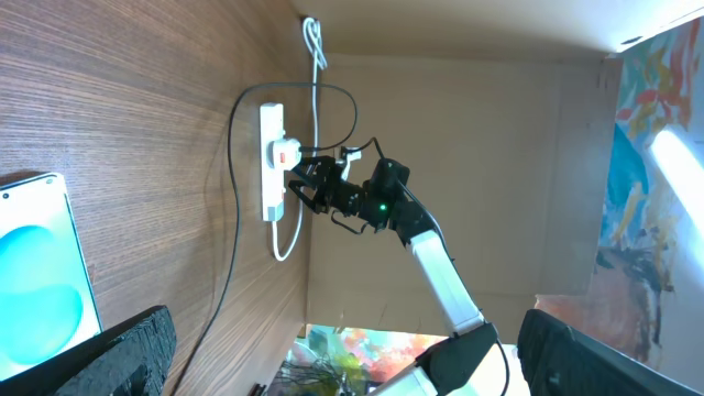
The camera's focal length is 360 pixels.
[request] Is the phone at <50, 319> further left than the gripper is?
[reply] Yes
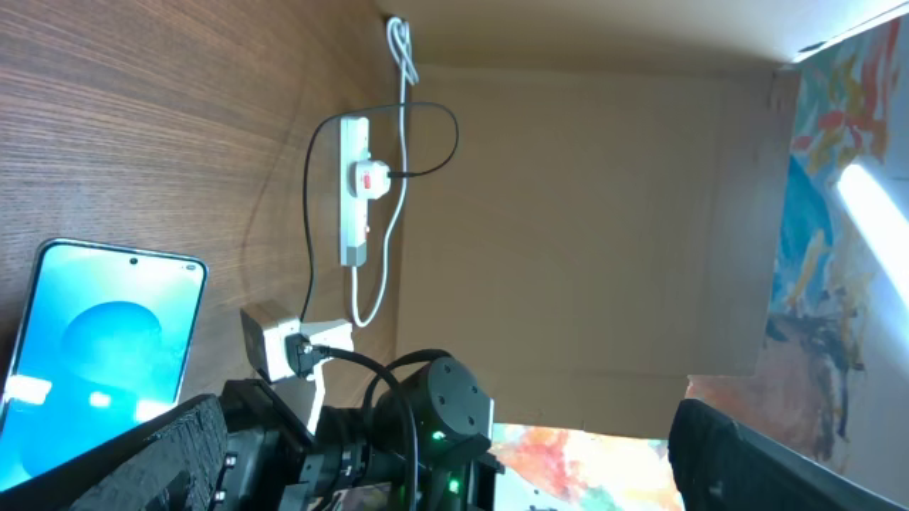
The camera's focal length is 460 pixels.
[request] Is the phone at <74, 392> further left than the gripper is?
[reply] Yes
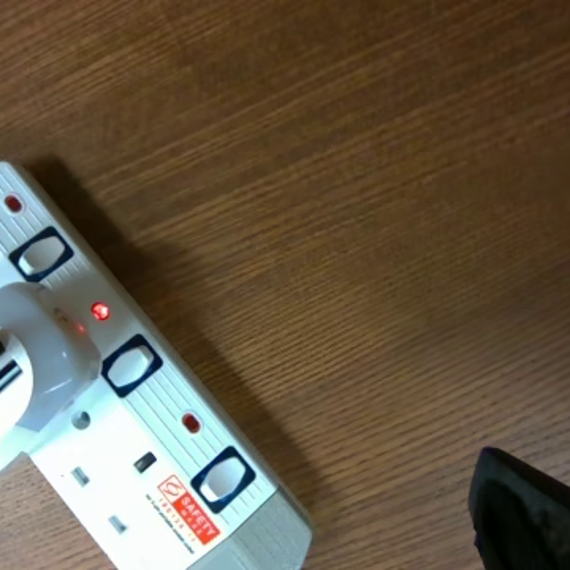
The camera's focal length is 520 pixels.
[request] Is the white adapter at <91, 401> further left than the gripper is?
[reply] Yes
